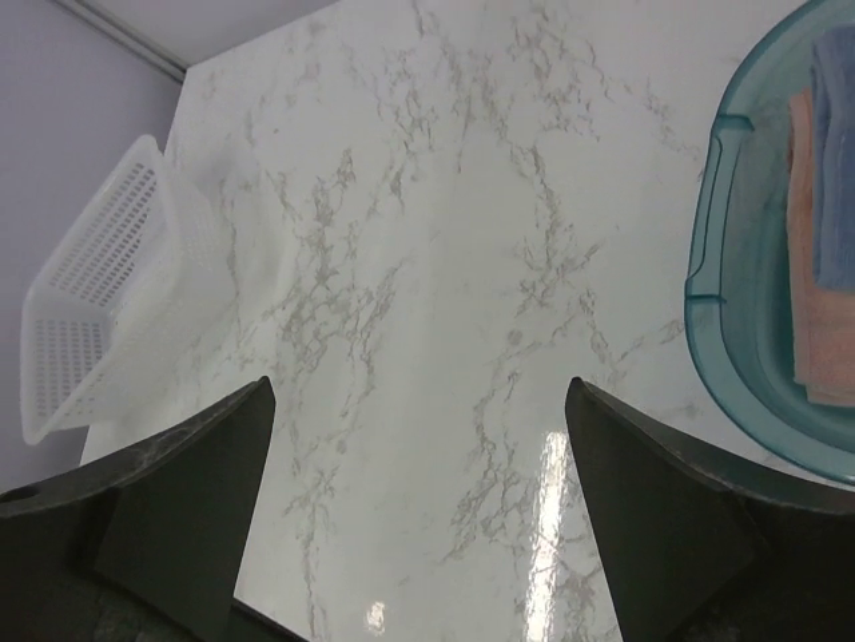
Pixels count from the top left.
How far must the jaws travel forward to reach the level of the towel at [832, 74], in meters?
Around 0.172 m forward.
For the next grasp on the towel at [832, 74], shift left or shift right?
For the towel at [832, 74], it's right.
